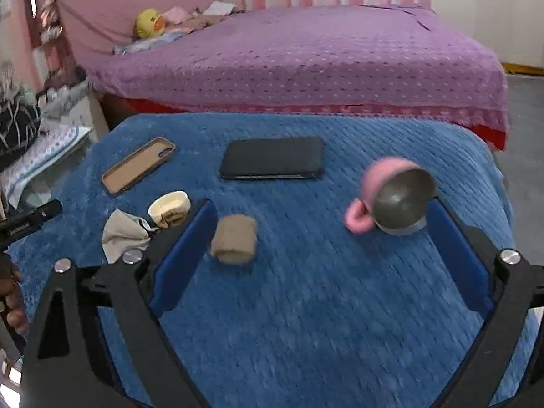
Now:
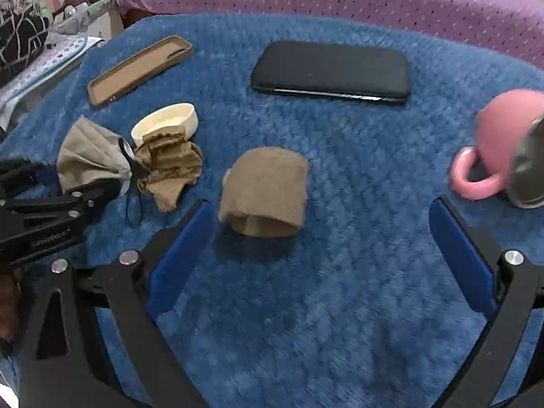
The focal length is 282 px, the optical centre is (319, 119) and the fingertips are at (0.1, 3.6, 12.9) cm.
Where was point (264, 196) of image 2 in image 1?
[233, 239]
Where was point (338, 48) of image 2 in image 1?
[275, 141]
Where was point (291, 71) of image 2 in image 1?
[245, 163]
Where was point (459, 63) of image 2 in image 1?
[363, 137]
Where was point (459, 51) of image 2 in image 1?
[365, 127]
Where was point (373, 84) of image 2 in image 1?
[298, 166]
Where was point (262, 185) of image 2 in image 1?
[232, 233]
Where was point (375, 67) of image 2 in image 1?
[300, 153]
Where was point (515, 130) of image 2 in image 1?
[370, 189]
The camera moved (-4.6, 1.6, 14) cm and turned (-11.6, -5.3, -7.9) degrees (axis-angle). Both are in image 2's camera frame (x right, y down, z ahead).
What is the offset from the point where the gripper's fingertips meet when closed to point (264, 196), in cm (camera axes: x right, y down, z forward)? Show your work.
In image 1: (233, 239)
Lens distortion: too large to triangulate
Estimated depth: about 14.7 cm
Right of the camera: about -3.0 cm
Down from the camera: about 4.2 cm
From the fingertips = (right, down, depth) - fingertips = (-3.0, 4.2, 14.7) - (0.1, 3.6, 12.9) = (-3.1, 0.6, 1.8) cm
If I closed now, would that point be between the fingertips? no
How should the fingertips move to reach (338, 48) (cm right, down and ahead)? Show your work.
In image 1: (275, 141)
Lens distortion: too large to triangulate
Estimated depth: about 29.3 cm
Right of the camera: about 2.0 cm
Down from the camera: about -7.6 cm
From the fingertips = (right, down, depth) - fingertips = (2.0, -7.6, 29.3) - (0.1, 3.6, 12.9) = (1.9, -11.2, 16.4) cm
If I closed now, would that point be between the fingertips? no
